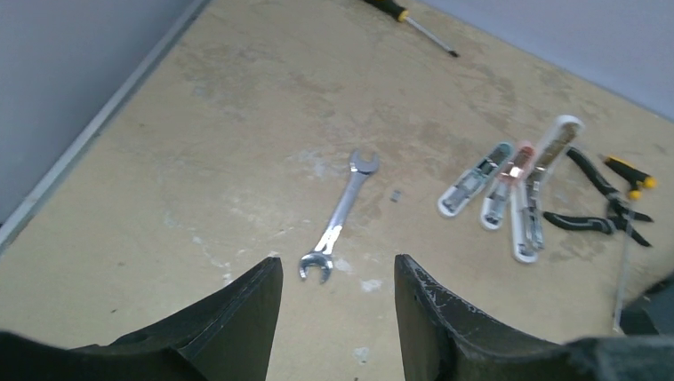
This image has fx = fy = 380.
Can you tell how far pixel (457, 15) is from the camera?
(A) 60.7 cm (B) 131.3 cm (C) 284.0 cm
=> A
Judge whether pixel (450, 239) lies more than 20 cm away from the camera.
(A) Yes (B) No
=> A
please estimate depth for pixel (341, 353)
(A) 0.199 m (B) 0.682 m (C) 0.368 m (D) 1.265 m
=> C
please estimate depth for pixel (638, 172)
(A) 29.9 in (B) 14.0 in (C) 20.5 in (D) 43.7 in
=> C
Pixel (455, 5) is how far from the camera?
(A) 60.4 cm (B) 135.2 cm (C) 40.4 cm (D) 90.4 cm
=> A
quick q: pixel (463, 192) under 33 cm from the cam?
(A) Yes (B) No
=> B
